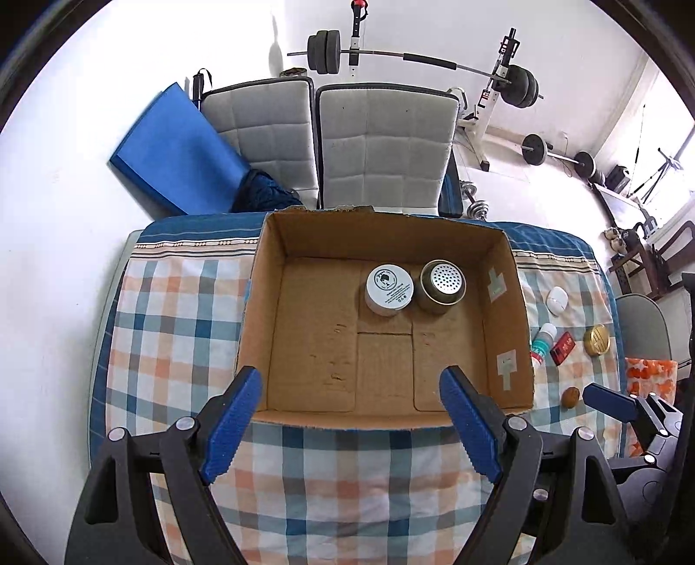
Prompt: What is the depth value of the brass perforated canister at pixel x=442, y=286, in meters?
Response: Close to 0.351 meters.

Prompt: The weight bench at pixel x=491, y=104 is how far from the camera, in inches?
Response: 52.9 inches, roughly.

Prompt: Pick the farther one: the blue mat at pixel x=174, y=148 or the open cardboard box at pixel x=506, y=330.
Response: The blue mat is farther.

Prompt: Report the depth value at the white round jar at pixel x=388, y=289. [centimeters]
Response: 37.3 centimeters.

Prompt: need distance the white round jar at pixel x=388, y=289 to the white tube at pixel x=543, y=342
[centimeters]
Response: ~28.7 centimeters

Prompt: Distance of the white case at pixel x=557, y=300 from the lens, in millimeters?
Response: About 395 millimeters from the camera.

